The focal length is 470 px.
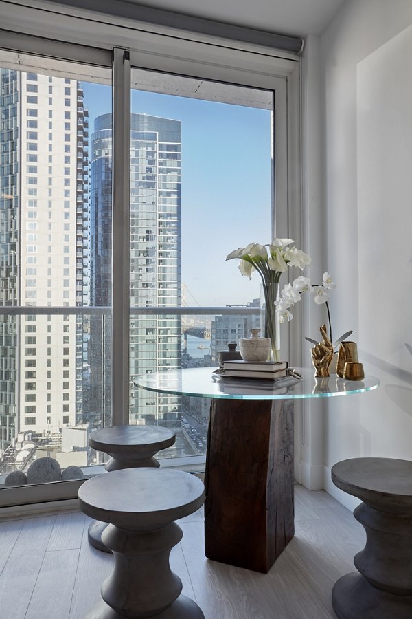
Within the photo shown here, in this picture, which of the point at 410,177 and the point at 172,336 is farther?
the point at 172,336

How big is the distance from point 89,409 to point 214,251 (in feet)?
3.61

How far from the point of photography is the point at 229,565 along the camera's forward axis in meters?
1.78

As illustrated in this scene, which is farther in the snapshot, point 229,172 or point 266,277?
point 229,172

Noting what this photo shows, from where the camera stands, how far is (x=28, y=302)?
2365 mm

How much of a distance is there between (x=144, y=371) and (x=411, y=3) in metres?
2.05

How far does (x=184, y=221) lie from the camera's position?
103 inches

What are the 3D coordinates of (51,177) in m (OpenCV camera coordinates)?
(-0.80, -0.68, 2.41)

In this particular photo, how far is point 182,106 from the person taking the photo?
8.57ft

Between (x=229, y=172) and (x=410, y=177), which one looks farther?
(x=229, y=172)

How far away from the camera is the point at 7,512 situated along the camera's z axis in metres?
2.24

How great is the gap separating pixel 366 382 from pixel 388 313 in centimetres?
41

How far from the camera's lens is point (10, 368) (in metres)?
2.32

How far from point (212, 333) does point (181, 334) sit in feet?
0.60

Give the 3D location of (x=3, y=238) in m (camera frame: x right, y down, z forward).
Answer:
(-1.01, -0.35, 2.32)

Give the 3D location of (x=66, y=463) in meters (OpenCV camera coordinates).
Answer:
(-0.72, 0.80, 2.41)

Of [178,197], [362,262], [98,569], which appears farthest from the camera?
[178,197]

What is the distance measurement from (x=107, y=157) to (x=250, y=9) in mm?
1068

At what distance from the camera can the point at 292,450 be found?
79.1 inches

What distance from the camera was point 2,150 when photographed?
2.33m

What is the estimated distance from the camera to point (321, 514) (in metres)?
2.24

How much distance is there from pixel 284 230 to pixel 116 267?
1014 millimetres

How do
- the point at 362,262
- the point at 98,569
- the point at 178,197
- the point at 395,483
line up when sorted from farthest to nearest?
1. the point at 178,197
2. the point at 362,262
3. the point at 98,569
4. the point at 395,483
